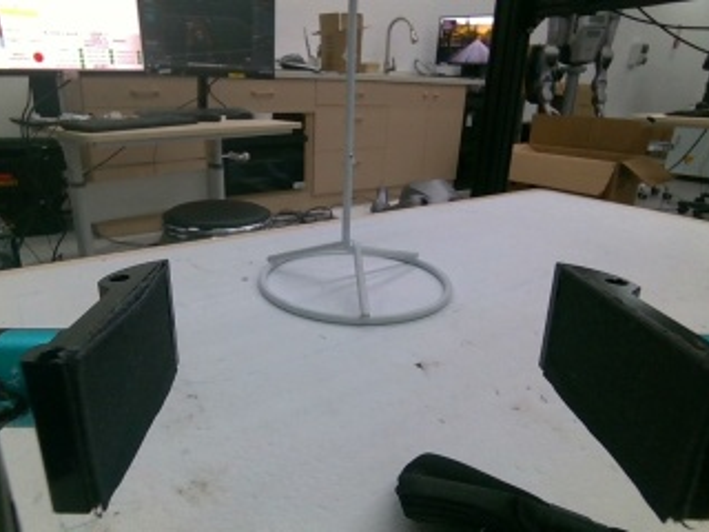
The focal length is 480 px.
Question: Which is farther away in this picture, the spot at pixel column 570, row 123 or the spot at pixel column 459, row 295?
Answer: spot at pixel column 570, row 123

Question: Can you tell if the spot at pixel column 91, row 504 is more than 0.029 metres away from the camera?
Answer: yes

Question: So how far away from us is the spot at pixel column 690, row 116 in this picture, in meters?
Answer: 1.91

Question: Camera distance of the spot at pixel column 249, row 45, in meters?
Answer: 1.89

